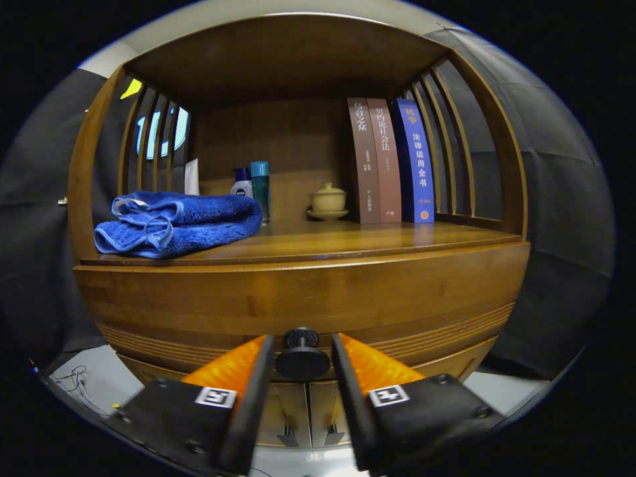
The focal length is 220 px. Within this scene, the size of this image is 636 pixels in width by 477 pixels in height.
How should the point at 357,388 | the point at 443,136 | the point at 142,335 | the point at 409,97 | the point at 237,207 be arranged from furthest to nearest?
the point at 409,97
the point at 443,136
the point at 237,207
the point at 142,335
the point at 357,388

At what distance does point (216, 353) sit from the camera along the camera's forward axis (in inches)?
5.92

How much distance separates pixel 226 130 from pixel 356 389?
58.7cm

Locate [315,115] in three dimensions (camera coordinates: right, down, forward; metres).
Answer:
(-0.002, -0.354, 0.462)

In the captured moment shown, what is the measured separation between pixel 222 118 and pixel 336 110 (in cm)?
29.0

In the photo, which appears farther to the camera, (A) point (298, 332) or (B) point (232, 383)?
(A) point (298, 332)

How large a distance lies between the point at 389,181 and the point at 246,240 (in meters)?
0.25

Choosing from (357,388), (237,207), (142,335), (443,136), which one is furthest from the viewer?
(443,136)

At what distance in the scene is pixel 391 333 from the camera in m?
0.16

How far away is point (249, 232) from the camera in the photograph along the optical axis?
0.881 ft

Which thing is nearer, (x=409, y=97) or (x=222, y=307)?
(x=222, y=307)

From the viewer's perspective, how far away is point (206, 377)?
0.07 m

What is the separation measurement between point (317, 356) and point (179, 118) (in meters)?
0.61

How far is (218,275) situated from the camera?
143mm

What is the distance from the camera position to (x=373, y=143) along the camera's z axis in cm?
32.7

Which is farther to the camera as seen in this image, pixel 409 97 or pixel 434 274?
pixel 409 97

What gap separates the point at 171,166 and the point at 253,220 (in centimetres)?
27.5

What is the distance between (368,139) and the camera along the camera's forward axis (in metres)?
0.33

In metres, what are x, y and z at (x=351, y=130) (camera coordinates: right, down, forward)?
(0.060, -0.214, 0.328)

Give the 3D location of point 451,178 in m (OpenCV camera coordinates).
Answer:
(0.232, -0.121, 0.312)

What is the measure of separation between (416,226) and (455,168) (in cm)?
16.1

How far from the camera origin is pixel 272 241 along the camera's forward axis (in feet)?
0.74

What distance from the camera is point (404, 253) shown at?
6.41 inches
